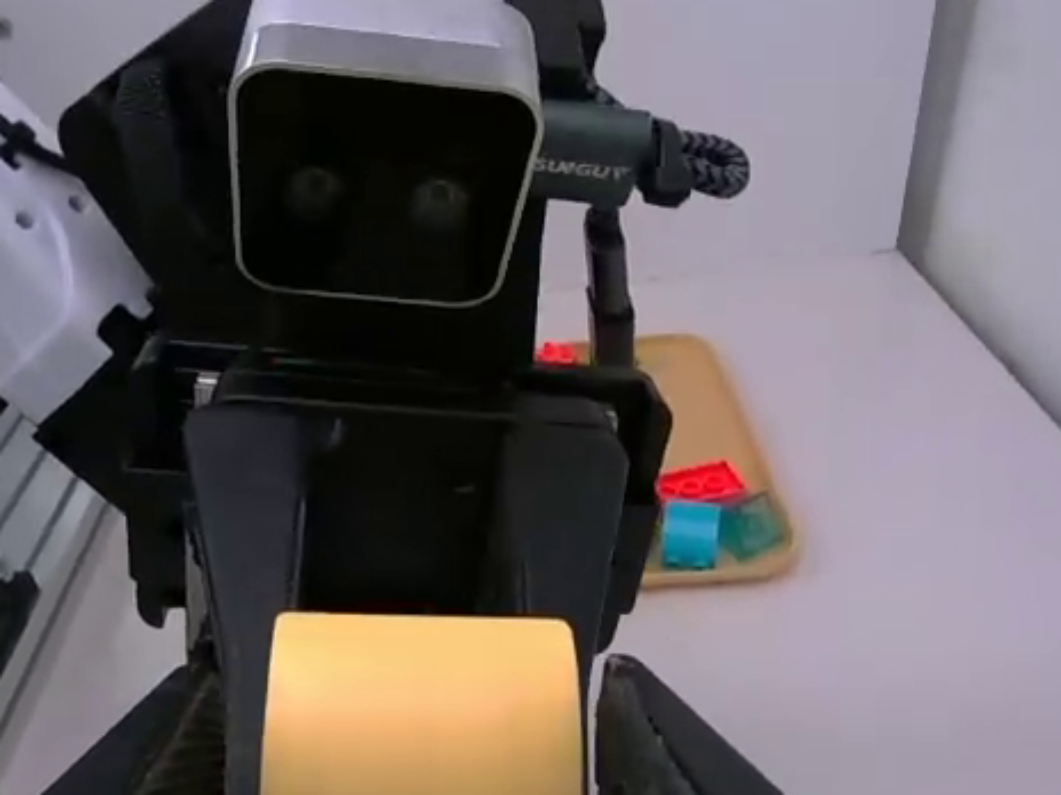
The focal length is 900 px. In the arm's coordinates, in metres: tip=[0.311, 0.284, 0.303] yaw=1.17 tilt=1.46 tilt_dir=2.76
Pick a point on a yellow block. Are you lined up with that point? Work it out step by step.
Yellow block: at (421, 748)
Going straight down, the gripper lands at: (407, 709)
Error right in the image ≈ 0.001 m
Error up in the image ≈ -0.008 m
Image right, in the arm's axes = (cos(yaw), sin(yaw)) = (cos(1.17), sin(1.17)) = (0.390, 0.921)
Image up, in the arm's axes = (-sin(yaw), cos(yaw)) = (-0.921, 0.390)
Move = error right * image right + error up * image up = 0.001 * (0.390, 0.921) + (-0.008) * (-0.921, 0.390) = (0.008, -0.002) m
Goal = tip + move = (0.311, 0.284) + (0.008, -0.002) = (0.319, 0.282) m
Distance to move = sqrt(0.008^2 + (-0.002)^2) = 0.008 m
Lined up (within 0.02 m)? 0.008 < 0.02, so yes
